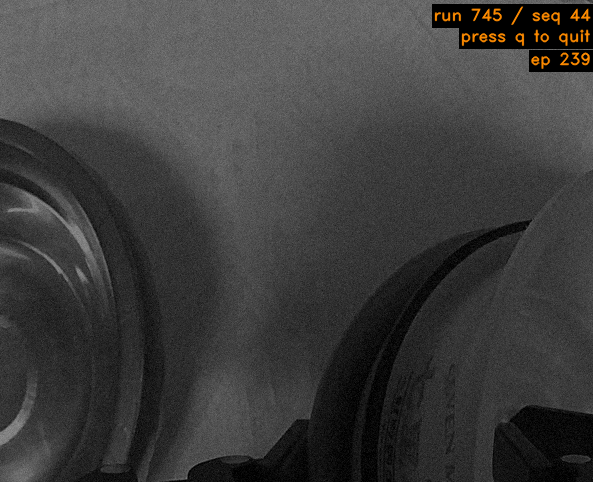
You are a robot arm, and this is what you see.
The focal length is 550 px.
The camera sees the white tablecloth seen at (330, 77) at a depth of 26.6 centimetres.
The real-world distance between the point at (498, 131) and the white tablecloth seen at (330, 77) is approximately 9.0 centimetres.
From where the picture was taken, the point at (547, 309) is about 16.3 centimetres away.
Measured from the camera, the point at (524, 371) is 16.7 centimetres away.
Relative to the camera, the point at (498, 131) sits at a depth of 26.3 centimetres.
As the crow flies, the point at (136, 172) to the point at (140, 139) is 1.8 centimetres.
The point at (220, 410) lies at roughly 20.7 centimetres from the camera.
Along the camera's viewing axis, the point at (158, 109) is 25.5 centimetres out.
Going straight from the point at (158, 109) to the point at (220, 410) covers 14.2 centimetres.
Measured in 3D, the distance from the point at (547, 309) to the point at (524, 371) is 2.3 centimetres.
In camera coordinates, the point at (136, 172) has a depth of 24.2 centimetres.
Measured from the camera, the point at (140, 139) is 24.8 centimetres away.
